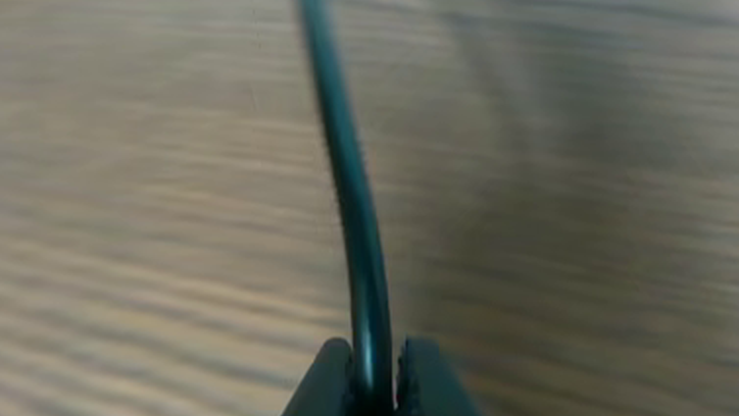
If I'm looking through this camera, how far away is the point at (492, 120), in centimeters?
approximately 22 cm
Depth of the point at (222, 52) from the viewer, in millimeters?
approximately 253 mm
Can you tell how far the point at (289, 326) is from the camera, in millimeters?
approximately 210 mm
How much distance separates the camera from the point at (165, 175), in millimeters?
approximately 239 mm
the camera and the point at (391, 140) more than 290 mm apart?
no
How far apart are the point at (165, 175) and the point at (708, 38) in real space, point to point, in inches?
approximately 8 in
